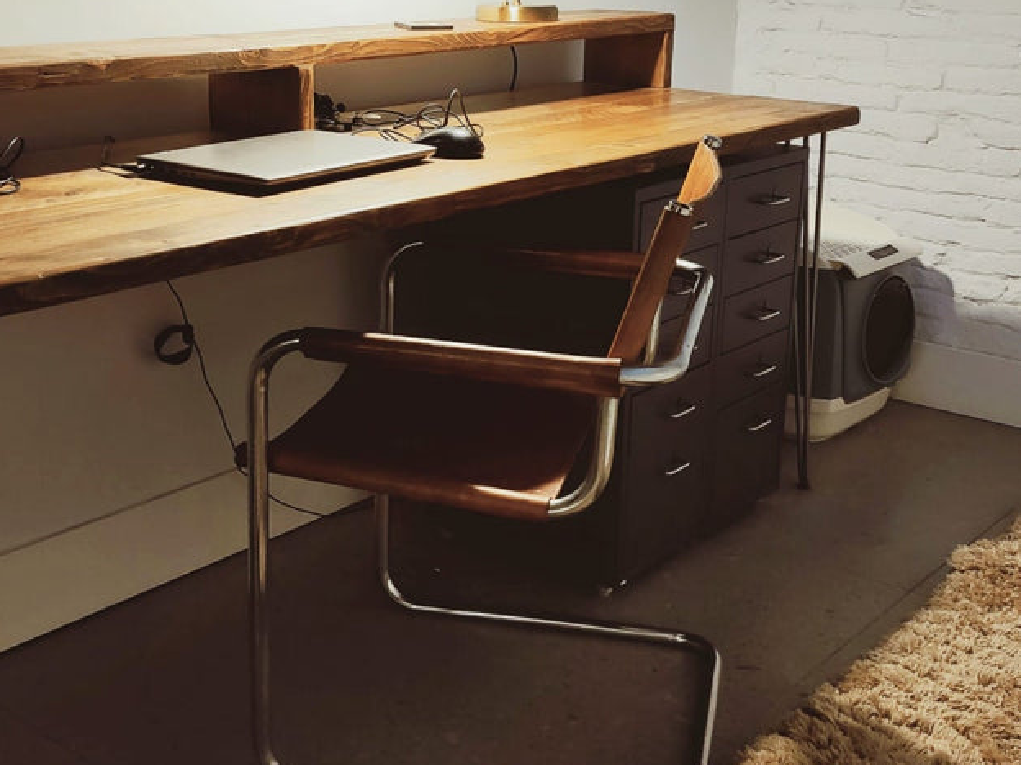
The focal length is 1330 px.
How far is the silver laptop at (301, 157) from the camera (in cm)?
177.8
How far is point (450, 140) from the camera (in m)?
1.943
